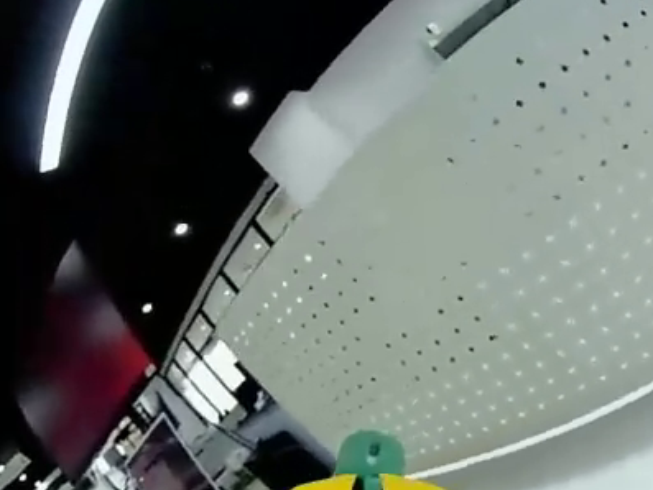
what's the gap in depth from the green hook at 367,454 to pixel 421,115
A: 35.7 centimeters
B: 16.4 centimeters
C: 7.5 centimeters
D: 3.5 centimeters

B

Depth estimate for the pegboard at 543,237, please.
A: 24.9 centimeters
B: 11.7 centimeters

A

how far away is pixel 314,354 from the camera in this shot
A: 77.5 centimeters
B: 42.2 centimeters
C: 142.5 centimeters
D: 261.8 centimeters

B

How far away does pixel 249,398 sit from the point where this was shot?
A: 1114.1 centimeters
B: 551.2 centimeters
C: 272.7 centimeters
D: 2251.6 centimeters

C

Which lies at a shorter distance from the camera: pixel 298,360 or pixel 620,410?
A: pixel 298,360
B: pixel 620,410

B

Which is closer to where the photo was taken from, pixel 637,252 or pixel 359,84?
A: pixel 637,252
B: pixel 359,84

A

